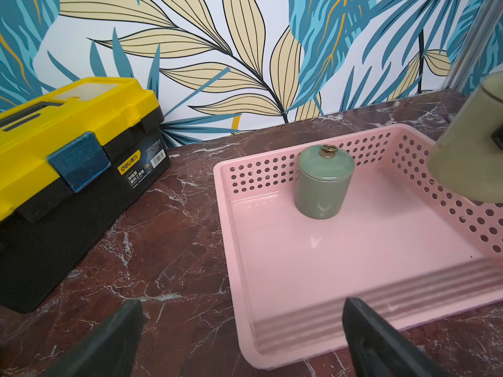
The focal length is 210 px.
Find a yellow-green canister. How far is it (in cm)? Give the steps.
Pixel: (325, 164)
Edges: (309, 217), (332, 145)
Size in pixels = √((332 − 309)² + (217 − 145)²) = 76 px
Physical size ≈ 11.0 cm
Depth = focal length × physical size / size in pixels = 210 × 11.0 / 76 = 30.4 cm
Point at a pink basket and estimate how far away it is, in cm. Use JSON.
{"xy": [432, 255], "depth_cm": 28.5}
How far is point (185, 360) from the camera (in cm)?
23.5
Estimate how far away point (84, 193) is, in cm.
31.9
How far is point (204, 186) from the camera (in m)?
0.43
